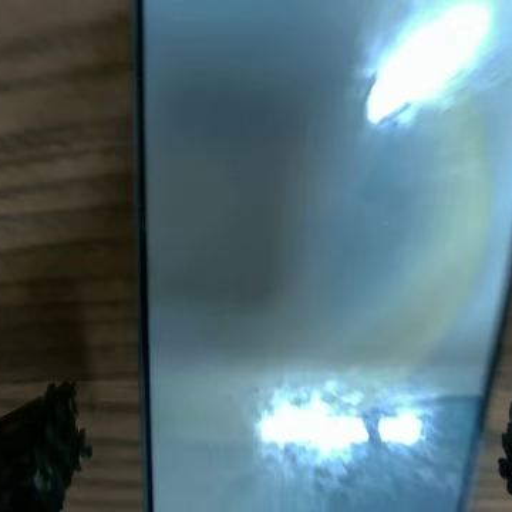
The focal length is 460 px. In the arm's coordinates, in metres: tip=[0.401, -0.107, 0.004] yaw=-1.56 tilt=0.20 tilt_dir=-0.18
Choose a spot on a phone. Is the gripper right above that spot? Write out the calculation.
Phone: at (343, 114)
Going straight down, the gripper lands at: (292, 392)
Error right in the picture: about 0.009 m
Error up in the picture: about 0.061 m
Picture right, in the arm's axes = (cos(yaw), sin(yaw)) = (cos(-1.56), sin(-1.56)) = (0.011, -1.000)
Picture up, in the arm's axes = (-sin(yaw), cos(yaw)) = (1.000, 0.011)
Move = error right * picture right + error up * picture up = 0.009 * (0.011, -1.000) + 0.061 * (1.000, 0.011) = (0.061, -0.008) m
Target = tip + move = (0.401, -0.107) + (0.061, -0.008) = (0.462, -0.115) m
Length of the move = sqrt(0.061^2 + (-0.008)^2) = 0.062 m
Lined up (within 0.02 m)? 0.062 >= 0.02, so no
